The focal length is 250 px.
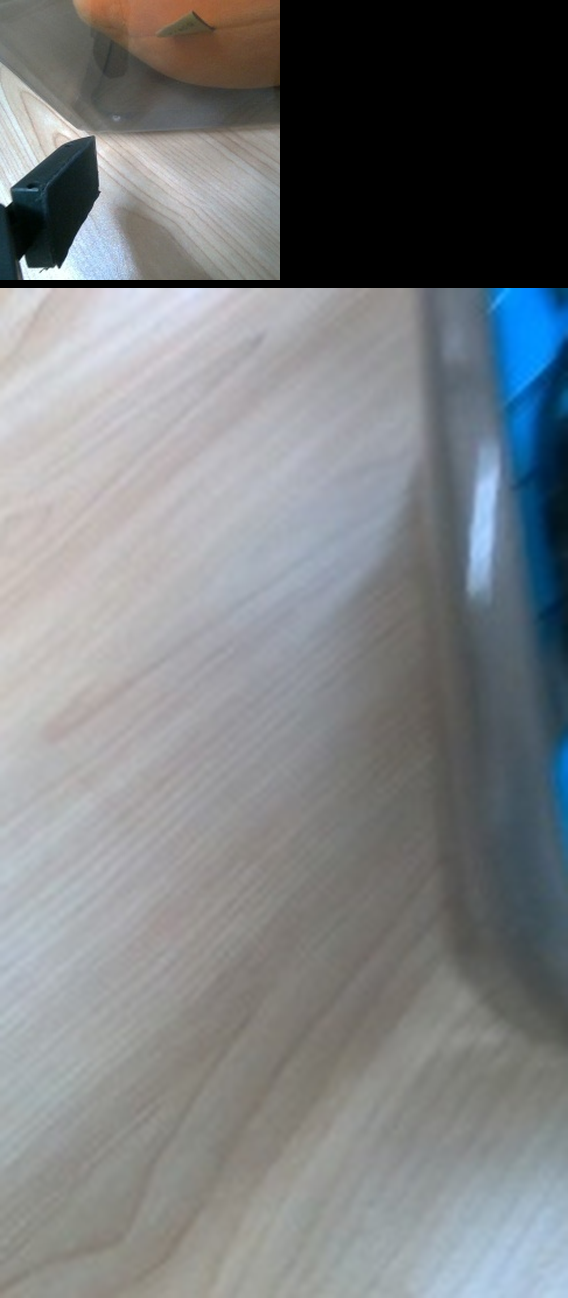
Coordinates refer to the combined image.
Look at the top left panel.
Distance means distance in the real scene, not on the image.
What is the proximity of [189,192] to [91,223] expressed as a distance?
4.5 centimetres

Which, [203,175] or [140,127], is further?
[140,127]

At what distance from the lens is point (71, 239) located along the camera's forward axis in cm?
7.7

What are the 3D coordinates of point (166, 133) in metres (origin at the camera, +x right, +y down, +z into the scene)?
(0.013, -0.003, 0.127)

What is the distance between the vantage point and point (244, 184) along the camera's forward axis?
0.102 meters

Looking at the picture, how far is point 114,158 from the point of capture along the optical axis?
0.128 metres

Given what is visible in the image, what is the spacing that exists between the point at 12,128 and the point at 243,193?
0.134 meters

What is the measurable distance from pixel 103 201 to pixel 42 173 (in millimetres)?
50

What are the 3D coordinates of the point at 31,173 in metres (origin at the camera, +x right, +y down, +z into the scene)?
(-0.029, 0.009, 0.073)

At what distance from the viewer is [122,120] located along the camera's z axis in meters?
0.137

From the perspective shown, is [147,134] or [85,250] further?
[147,134]

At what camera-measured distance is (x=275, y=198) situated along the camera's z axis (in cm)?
9.5

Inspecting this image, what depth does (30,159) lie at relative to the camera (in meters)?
0.142

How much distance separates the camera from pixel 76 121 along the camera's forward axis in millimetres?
137

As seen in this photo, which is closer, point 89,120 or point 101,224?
point 101,224

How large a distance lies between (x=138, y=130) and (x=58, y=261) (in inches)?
2.95

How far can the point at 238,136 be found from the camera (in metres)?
0.114

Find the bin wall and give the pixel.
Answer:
[42,76]
